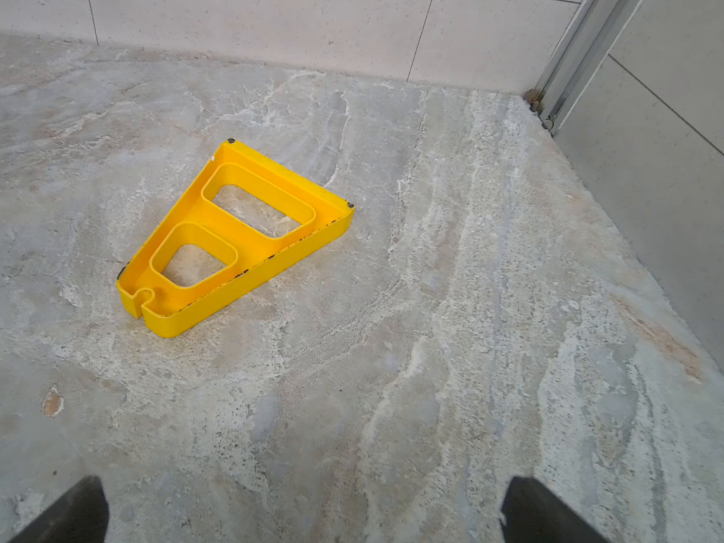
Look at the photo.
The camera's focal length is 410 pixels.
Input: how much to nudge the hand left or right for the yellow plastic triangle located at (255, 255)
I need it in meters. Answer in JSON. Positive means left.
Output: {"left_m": 0.030}
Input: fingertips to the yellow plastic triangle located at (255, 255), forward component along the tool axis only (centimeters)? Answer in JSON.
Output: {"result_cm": 14.3}
